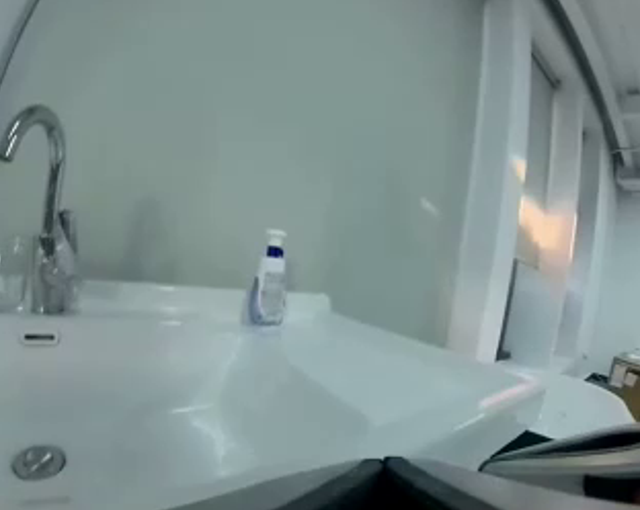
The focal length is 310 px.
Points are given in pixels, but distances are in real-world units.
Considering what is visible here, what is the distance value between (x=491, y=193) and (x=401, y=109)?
521mm

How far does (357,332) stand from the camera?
0.503m

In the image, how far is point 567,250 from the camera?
64.42 inches

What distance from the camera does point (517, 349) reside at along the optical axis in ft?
5.794

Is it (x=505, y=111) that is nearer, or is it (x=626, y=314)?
(x=505, y=111)

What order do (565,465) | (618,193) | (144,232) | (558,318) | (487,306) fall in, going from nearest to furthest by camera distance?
(565,465) → (144,232) → (487,306) → (558,318) → (618,193)

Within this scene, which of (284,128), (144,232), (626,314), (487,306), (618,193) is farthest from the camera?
(618,193)

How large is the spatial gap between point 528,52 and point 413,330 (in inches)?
59.52

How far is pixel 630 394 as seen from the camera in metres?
1.390

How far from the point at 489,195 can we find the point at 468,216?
12.3 centimetres

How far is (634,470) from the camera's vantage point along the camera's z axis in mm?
60

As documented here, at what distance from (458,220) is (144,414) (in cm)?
123.4

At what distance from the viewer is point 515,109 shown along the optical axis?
1179mm

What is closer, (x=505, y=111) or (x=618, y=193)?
(x=505, y=111)

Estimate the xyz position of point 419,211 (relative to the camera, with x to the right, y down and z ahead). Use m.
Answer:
(0.349, -0.162, 1.080)

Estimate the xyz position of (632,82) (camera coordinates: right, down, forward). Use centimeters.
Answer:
(239.5, -158.0, 165.1)

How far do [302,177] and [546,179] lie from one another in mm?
1852

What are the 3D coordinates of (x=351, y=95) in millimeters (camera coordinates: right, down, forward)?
(80, -476, 896)

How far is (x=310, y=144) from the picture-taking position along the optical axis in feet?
2.722

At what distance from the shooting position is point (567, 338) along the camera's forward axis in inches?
79.73

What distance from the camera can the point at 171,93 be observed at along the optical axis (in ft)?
2.094

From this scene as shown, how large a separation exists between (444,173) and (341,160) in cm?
49.1
